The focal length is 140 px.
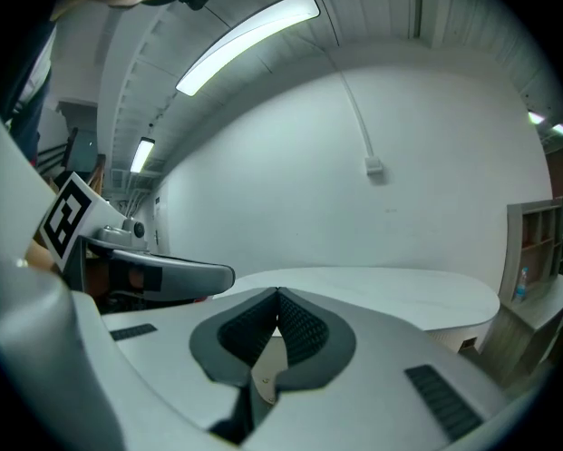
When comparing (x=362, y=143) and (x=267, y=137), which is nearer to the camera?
(x=362, y=143)

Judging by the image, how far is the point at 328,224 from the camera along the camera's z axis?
87.2 centimetres

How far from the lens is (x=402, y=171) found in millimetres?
629

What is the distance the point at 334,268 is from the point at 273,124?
1.212 metres

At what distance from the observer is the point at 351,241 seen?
0.811 m

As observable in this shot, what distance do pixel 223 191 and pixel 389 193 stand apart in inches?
55.69

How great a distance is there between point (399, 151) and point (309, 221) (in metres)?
0.740

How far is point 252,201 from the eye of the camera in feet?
3.800

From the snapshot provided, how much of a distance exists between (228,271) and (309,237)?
85.9 centimetres

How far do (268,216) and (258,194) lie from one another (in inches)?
8.21

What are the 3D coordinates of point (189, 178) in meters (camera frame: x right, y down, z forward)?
(-1.341, -0.679, 1.700)

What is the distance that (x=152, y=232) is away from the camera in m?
2.867

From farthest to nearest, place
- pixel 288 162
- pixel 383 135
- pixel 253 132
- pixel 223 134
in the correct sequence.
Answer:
1. pixel 223 134
2. pixel 253 132
3. pixel 288 162
4. pixel 383 135

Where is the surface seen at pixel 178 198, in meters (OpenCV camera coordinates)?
(-1.696, -0.439, 1.908)

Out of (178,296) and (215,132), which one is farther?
(215,132)

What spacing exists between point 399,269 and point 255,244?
1.054m

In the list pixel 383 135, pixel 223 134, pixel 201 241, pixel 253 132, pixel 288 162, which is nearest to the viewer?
pixel 383 135

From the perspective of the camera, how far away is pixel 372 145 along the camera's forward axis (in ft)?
2.274

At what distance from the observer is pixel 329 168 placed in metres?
0.837

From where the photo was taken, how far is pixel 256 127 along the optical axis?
1089mm

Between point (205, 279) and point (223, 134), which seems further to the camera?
point (223, 134)

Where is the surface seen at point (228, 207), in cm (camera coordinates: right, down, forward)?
(-53.6, -18.1, 131.1)

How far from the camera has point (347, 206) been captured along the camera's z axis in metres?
0.807
